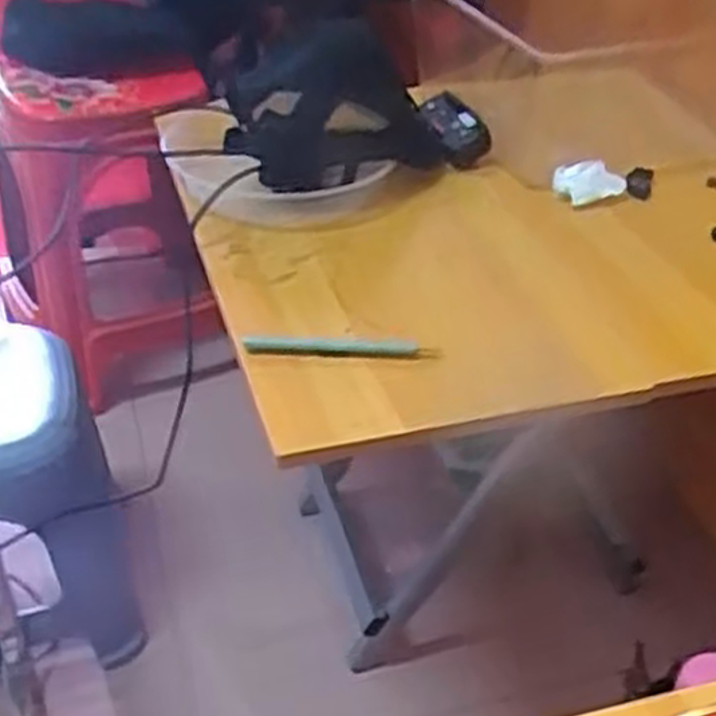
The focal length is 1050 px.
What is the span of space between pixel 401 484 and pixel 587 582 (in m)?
0.26

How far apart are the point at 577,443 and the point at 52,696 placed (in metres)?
0.62

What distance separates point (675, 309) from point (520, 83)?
0.34m

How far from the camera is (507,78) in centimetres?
112.3

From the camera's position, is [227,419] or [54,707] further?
[227,419]

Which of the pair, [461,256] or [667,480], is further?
[667,480]

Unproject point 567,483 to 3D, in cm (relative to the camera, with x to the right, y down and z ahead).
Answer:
(23.7, 14.2, 117.1)

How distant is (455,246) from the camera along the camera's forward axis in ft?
3.16

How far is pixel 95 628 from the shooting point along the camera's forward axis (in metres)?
1.10

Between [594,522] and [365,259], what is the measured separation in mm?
451

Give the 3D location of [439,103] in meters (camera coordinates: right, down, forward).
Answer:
(0.081, -0.251, 1.055)

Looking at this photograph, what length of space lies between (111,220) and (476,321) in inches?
30.89

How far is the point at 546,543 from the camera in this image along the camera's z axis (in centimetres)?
119.8

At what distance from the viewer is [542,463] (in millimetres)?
1162

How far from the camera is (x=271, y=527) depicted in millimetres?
1343

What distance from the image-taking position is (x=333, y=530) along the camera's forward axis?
4.349 ft

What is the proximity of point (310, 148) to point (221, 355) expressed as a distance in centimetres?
56.3

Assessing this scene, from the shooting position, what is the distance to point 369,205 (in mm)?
945

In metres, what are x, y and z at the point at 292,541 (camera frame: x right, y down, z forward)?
(-0.082, 0.233, 1.332)

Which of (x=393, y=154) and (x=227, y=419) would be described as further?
(x=227, y=419)

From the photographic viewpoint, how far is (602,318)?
3.080ft

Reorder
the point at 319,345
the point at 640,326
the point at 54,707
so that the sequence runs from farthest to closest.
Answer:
1. the point at 54,707
2. the point at 640,326
3. the point at 319,345

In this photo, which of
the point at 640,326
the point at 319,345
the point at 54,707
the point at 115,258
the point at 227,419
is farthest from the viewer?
the point at 115,258
